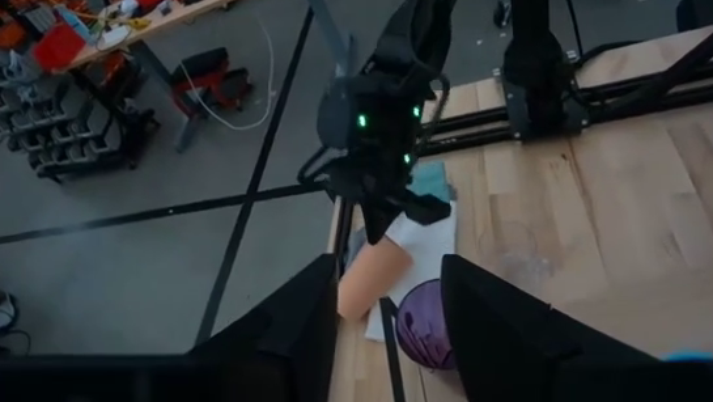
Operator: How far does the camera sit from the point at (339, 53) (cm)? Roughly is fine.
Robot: 275
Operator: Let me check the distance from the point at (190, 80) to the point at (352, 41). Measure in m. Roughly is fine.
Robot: 1.21
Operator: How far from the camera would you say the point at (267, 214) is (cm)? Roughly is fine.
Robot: 227
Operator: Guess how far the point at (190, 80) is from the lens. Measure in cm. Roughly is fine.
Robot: 305
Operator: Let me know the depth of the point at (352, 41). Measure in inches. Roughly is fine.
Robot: 122
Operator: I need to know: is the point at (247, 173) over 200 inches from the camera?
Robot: no
